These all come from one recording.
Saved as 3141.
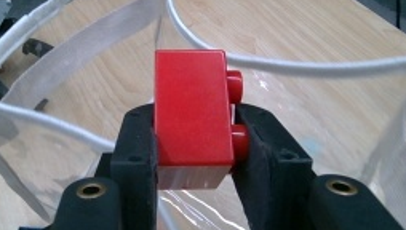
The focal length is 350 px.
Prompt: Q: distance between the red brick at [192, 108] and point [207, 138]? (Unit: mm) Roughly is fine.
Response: 10 mm.

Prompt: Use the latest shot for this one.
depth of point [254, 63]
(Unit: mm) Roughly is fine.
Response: 192 mm.

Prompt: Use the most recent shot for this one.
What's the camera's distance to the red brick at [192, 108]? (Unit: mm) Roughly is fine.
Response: 99 mm.

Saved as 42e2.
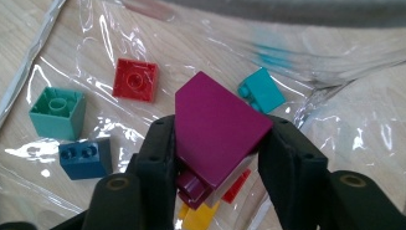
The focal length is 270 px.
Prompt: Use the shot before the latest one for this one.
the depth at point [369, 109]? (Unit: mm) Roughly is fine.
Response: 418 mm.

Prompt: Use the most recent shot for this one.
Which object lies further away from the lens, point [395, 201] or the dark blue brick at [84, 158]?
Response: Point [395, 201].

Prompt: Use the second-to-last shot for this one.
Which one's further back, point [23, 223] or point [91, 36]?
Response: Point [23, 223].

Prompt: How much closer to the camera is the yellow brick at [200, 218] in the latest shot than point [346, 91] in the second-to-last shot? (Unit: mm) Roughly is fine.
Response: 227 mm.

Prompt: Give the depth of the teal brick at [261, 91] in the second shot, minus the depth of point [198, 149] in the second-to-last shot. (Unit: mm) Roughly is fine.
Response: 112 mm.

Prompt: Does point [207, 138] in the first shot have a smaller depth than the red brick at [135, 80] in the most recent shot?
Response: Yes.

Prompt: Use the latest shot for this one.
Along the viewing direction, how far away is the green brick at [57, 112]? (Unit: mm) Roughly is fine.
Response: 210 mm.

